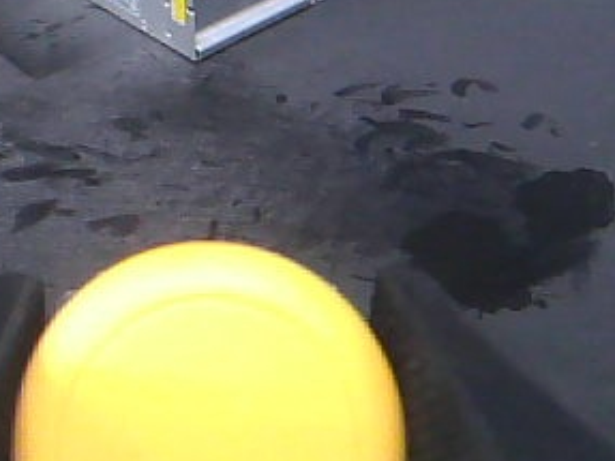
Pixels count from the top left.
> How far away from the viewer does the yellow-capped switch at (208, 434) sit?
I'd say 0.105 meters.
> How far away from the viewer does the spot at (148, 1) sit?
I'd say 0.530 meters.
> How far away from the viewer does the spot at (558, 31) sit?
I'd say 0.562 meters.
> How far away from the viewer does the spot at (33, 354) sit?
I'd say 0.106 meters.
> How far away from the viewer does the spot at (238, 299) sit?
I'd say 0.108 meters.
